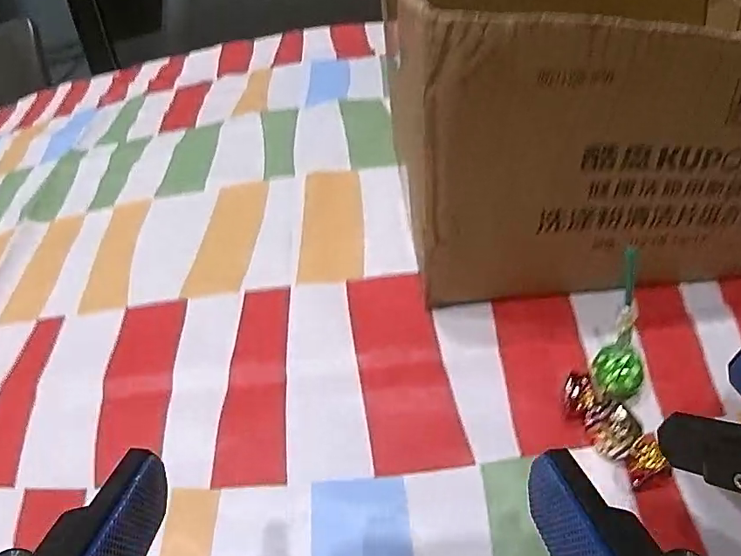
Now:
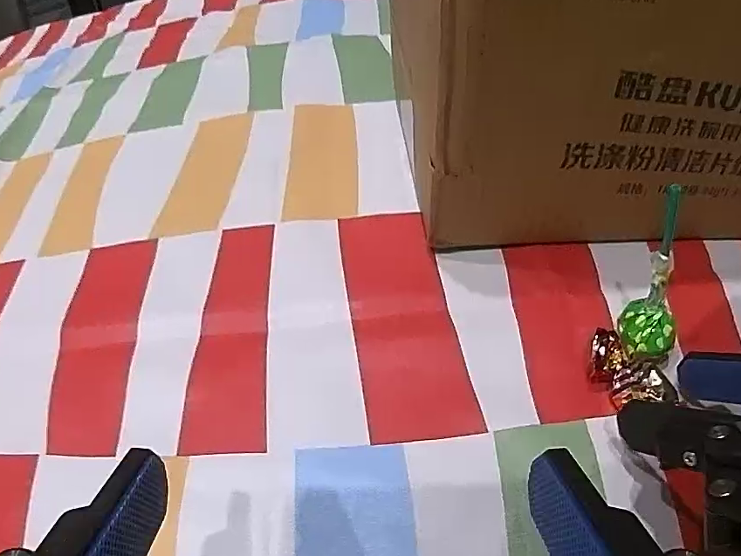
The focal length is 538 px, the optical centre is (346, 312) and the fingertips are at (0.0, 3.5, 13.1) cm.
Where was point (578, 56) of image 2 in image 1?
[545, 138]
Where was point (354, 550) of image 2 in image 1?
out of view
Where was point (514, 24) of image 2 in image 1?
[487, 117]
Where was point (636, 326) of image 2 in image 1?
[607, 368]
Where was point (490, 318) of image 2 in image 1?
[478, 366]
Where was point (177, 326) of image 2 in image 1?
[206, 377]
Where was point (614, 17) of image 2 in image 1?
[577, 100]
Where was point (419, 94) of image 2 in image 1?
[411, 171]
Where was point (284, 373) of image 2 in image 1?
[300, 417]
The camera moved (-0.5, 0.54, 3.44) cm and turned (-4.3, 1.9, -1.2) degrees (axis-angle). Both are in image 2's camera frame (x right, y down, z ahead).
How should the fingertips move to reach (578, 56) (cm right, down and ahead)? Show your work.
Same point in image 1: (545, 138)
Lens distortion: too large to triangulate
Depth by eye ≈ 15.4 cm
Right of the camera ≈ 7.8 cm
Down from the camera ≈ -8.6 cm
From the fingertips = (right, down, depth) - fingertips = (7.8, -8.6, 15.4) - (0.0, 3.5, 13.1) = (7.8, -12.1, 2.3) cm
Between the fingers? no
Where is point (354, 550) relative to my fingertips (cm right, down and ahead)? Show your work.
Same point in image 1: out of view, so can't triangulate
Depth by eye ≈ 16.1 cm
Right of the camera ≈ 0.3 cm
Down from the camera ≈ 7.7 cm
From the fingertips = (right, down, depth) - fingertips = (0.3, 7.7, 16.1) - (0.0, 3.5, 13.1) = (0.3, 4.2, 3.0) cm
Between the fingers? no
